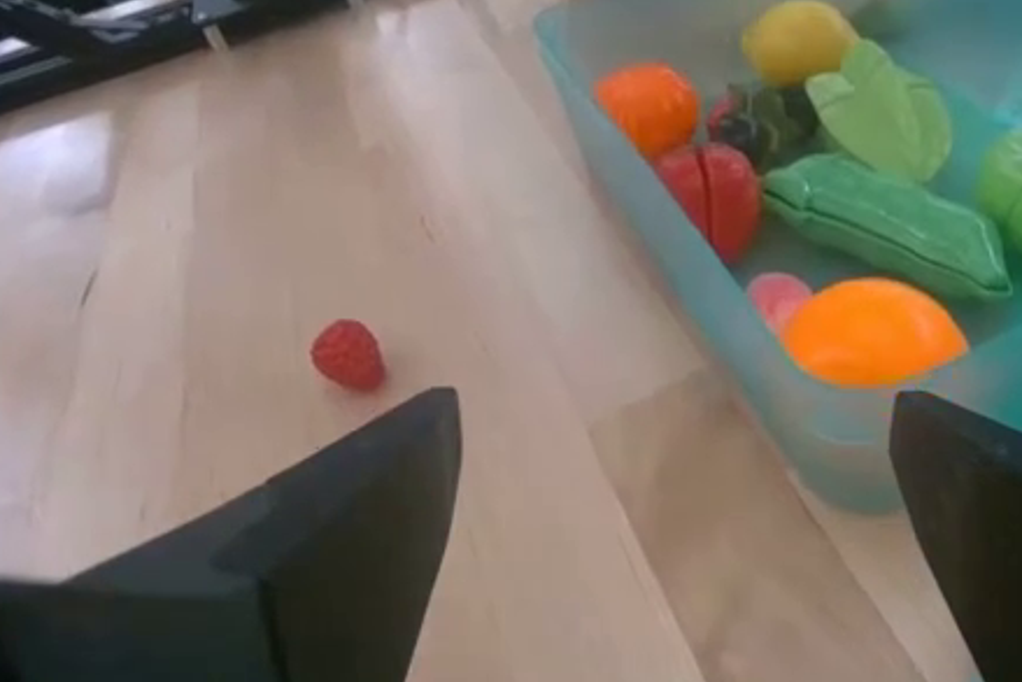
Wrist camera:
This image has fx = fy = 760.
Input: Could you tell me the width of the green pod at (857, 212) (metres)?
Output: 0.031 metres
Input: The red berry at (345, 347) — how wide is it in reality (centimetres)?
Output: 2.9 centimetres
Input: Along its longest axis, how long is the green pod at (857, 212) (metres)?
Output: 0.091 metres
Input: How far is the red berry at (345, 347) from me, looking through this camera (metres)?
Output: 0.280 metres
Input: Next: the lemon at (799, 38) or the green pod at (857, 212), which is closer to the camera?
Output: the green pod
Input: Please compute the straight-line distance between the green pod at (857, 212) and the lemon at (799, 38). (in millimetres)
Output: 119 millimetres
